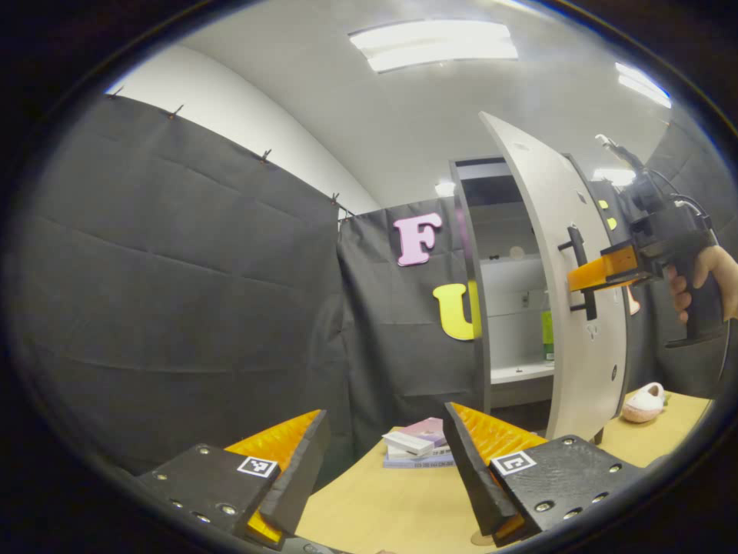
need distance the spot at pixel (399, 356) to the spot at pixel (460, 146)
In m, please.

Around 2.33 m

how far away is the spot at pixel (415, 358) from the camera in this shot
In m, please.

Around 1.04 m

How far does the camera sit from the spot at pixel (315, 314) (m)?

Around 1.09 m

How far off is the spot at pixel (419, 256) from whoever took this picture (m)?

Around 1.25 m

